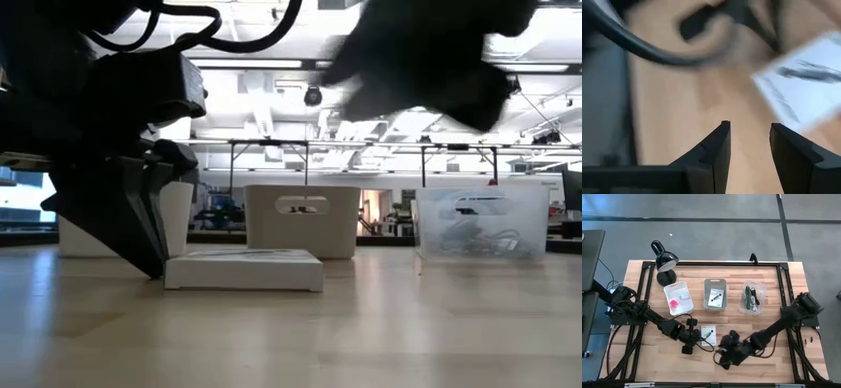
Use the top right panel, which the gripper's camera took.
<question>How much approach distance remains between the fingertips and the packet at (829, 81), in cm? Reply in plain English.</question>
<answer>Ignoring sideways offset, the packet at (829, 81) is ahead of the fingertips along the gripper's pointing direction by 9.9 centimeters.</answer>
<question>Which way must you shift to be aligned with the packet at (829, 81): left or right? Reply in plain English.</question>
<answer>The packet at (829, 81) lies to the gripper's right.</answer>
